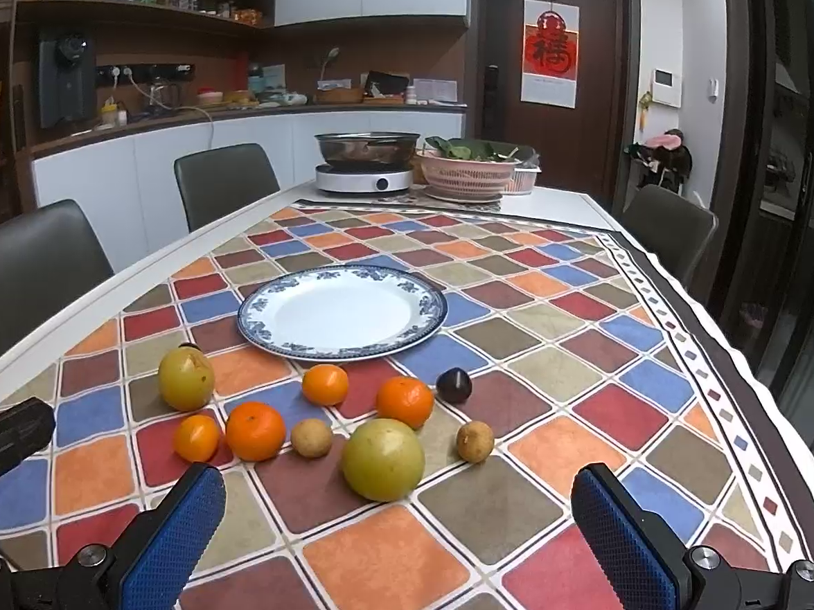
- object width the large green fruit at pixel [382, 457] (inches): 2
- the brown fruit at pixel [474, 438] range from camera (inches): 10
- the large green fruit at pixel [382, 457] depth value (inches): 9
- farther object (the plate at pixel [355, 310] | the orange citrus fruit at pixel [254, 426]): plate
